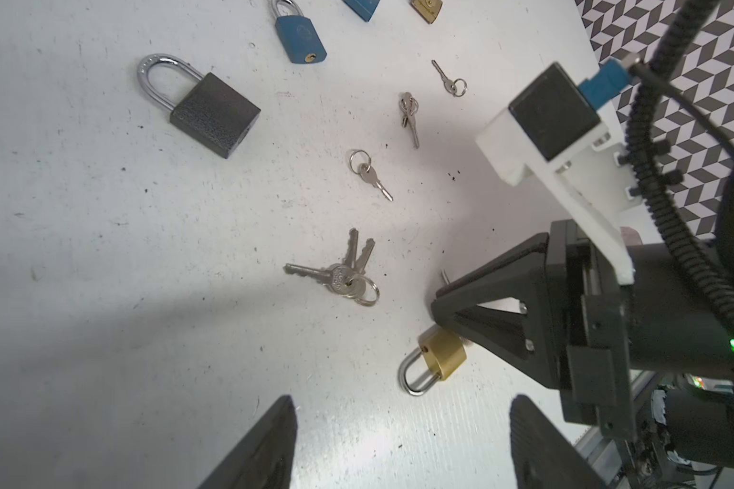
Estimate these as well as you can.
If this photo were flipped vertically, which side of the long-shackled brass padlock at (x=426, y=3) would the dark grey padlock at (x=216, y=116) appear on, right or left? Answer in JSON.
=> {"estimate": "left"}
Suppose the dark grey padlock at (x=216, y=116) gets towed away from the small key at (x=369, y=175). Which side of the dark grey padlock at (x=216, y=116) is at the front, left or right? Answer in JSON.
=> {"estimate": "left"}
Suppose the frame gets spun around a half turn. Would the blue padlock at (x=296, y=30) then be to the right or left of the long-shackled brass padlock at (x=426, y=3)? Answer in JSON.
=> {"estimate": "right"}
